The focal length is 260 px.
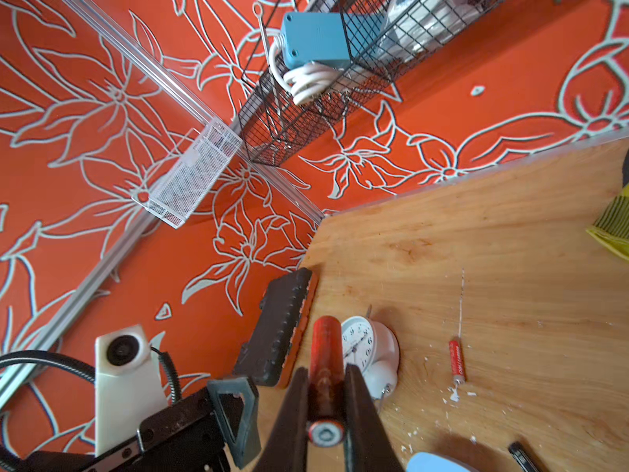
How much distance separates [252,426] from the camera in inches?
9.53

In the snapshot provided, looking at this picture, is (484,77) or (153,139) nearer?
(484,77)

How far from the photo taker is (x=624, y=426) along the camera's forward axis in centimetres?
21.2

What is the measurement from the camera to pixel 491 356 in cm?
31.4

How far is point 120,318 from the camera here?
65.5cm

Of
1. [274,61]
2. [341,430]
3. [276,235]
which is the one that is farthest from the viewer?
[276,235]

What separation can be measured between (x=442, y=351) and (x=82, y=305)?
718mm

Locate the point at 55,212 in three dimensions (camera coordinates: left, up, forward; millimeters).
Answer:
(564, 48, 609)

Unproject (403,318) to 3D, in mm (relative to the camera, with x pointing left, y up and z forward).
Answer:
(-152, -129, 444)

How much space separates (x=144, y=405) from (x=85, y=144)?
668 millimetres

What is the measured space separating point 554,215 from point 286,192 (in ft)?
2.378

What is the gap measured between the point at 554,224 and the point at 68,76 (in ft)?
3.304

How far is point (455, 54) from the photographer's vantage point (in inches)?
15.76

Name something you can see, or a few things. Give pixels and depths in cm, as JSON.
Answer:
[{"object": "white clock", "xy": [361, 347], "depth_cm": 41.9}, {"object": "red battery", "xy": [327, 359], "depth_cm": 9.3}]

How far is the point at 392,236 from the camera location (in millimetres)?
585

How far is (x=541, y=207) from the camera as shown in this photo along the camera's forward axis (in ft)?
1.204

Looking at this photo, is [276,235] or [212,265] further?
[276,235]

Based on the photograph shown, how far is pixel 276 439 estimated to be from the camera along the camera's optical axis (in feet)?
0.218
